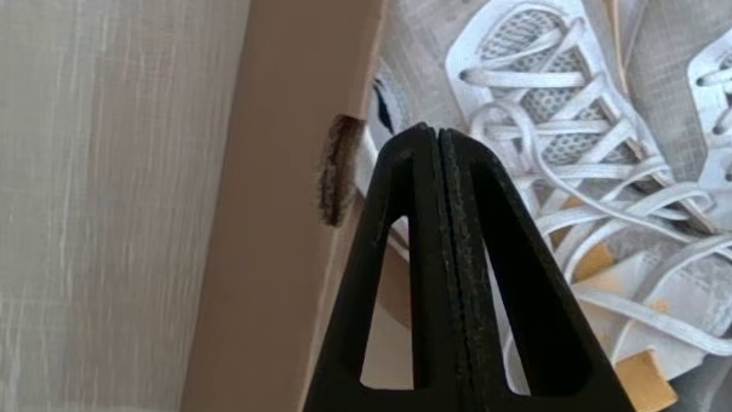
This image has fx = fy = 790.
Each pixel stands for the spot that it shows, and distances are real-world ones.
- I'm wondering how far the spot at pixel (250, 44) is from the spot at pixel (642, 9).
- A straight line from the spot at pixel (642, 9) to the spot at pixel (250, 44) would be 14.4 cm long.
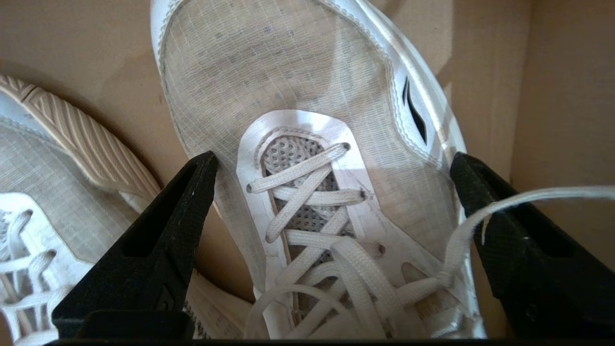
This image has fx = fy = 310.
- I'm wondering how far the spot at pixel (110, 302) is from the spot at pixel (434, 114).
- A straight line from the spot at pixel (434, 114) to the spot at pixel (110, 302) would be 10.8 cm long.
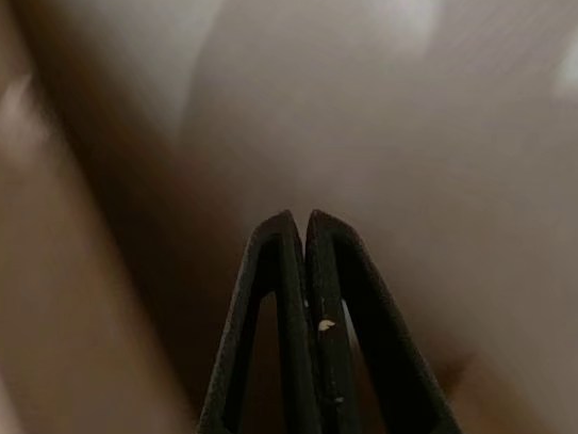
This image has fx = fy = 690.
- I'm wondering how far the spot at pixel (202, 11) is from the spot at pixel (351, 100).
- A straight line from the spot at pixel (351, 100) to the spot at pixel (202, 11) would be 6.0 cm long.
